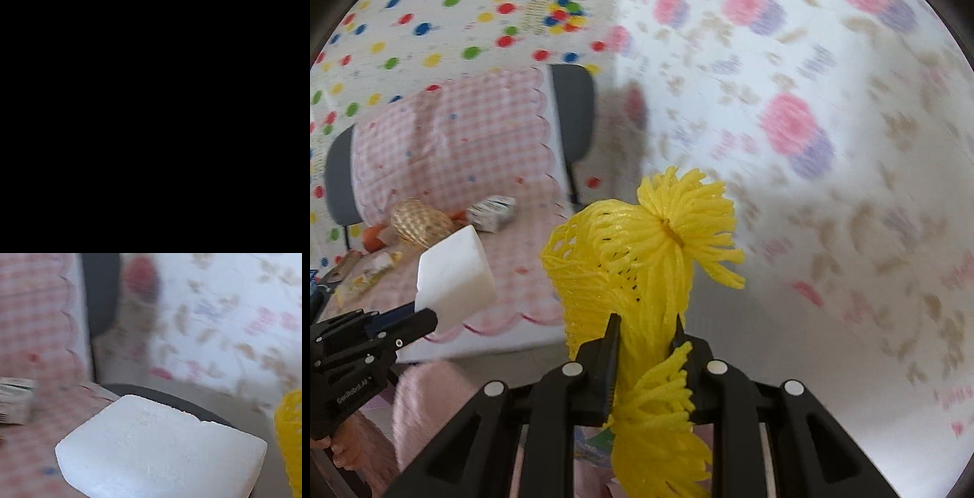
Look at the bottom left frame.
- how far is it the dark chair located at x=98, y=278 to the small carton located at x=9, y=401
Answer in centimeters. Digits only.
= 29.5
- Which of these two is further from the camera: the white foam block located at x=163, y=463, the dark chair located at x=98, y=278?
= dark chair
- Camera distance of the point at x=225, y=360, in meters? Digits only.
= 0.634
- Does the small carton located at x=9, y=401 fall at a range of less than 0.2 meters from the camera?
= No.
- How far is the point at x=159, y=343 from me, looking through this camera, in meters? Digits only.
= 0.755
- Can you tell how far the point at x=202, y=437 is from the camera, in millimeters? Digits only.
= 147
